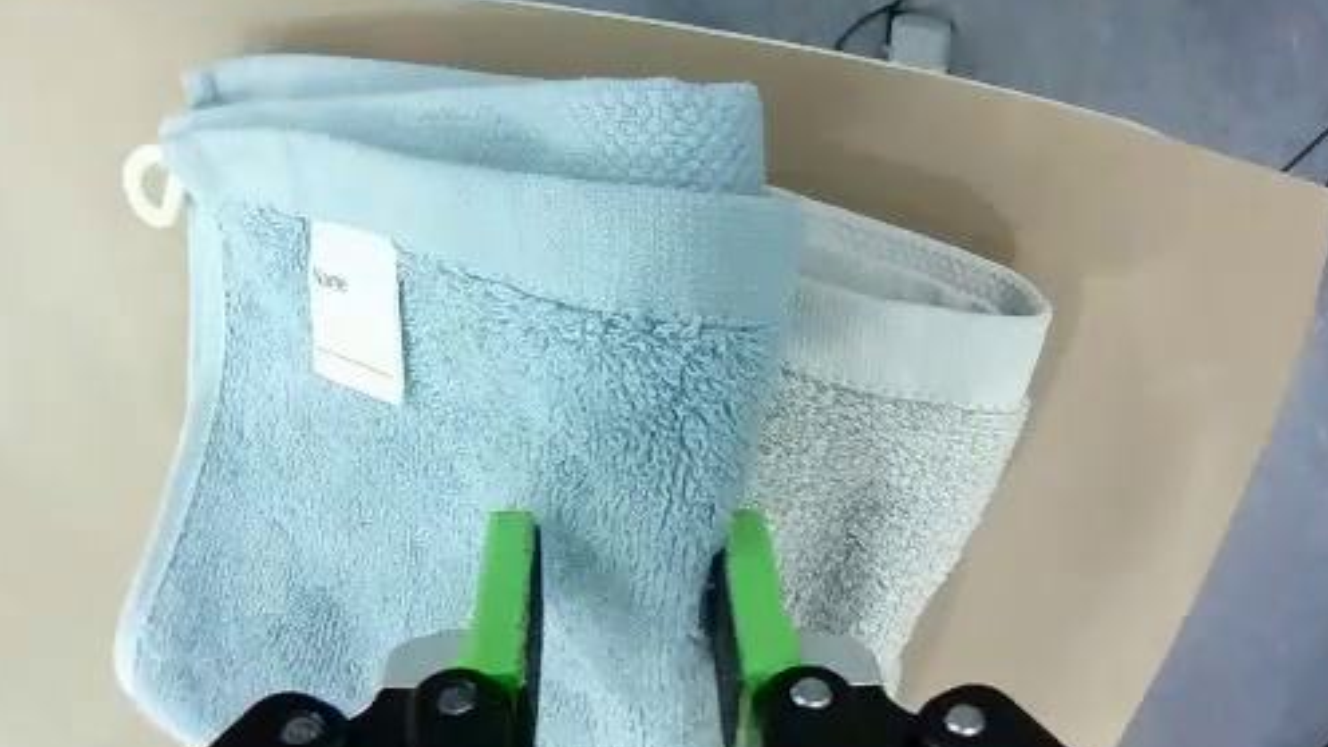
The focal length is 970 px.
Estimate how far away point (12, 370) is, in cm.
33.6
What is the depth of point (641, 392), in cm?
15.5
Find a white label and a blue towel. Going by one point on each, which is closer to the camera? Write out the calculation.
White label: at (352, 263), depth ≈ 19.2 cm
Blue towel: at (595, 242), depth ≈ 15.4 cm
Comparison: 15.4 < 19.2
Closer: blue towel
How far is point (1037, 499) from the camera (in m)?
0.21
